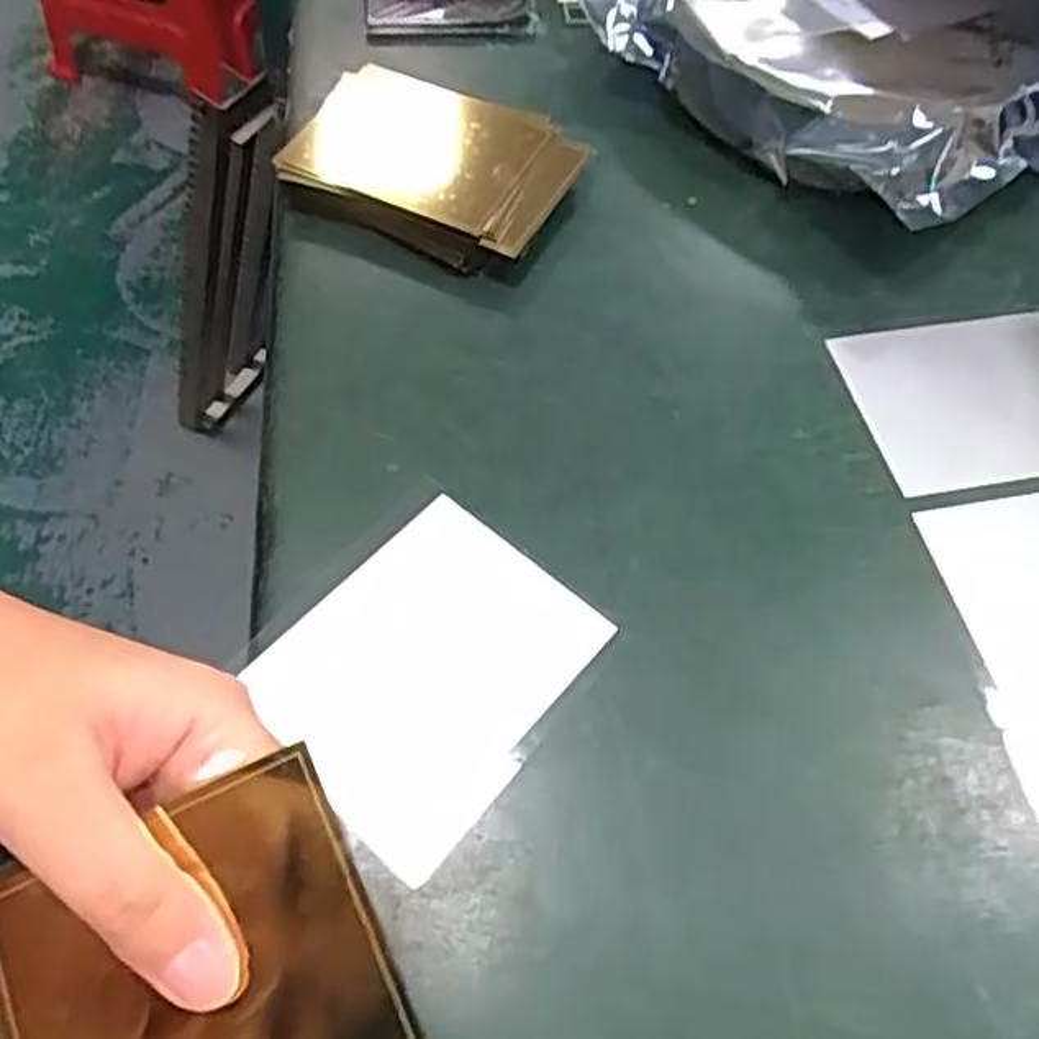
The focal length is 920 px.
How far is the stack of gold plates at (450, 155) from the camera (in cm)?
41.3
